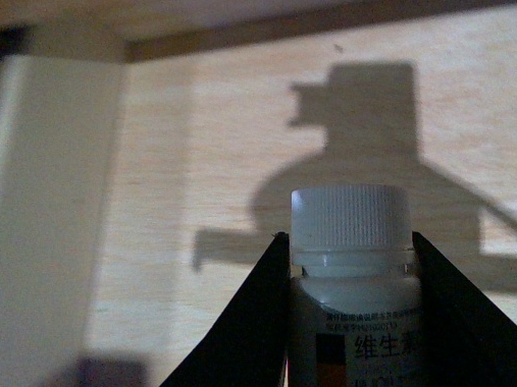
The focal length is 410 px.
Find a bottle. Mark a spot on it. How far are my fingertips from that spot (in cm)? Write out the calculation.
Where the fingertips would meet: pixel (346, 249), depth: about 10.0 cm
Bottle: pixel (356, 316), depth: about 7.6 cm
Ahead = object depth - fingertip depth = 7.6 - 10.0 = -2.4 cm
Right of the fingertips: about 0.0 cm
Down from the fingertips: about 0.7 cm
Distance = sqrt(ahead^2 + right^2 + down^2) = sqrt((-2.4)^2 + 0.0^2 + 0.7^2) = 2.5 cm
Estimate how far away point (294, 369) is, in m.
0.08
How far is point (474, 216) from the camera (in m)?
0.16
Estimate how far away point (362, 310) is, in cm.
7.6
